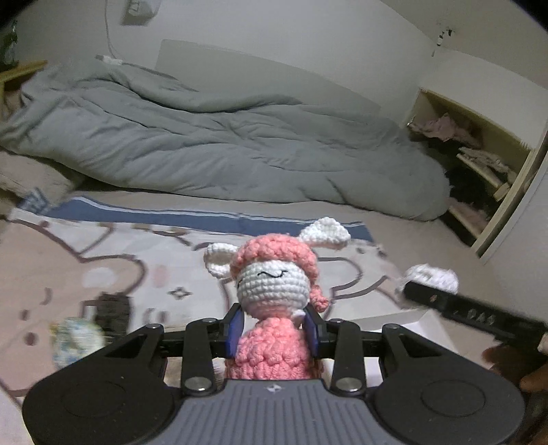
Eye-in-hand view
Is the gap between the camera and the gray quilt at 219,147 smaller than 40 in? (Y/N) Y.
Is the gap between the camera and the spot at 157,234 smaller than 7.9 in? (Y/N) N.
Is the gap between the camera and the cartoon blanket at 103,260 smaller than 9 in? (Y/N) N.
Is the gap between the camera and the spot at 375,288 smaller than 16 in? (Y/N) N.
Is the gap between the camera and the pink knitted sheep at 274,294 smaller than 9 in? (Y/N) Y.
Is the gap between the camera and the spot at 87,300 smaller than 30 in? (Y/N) Y.
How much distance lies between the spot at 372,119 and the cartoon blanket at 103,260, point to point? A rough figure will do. Close to 48 in.
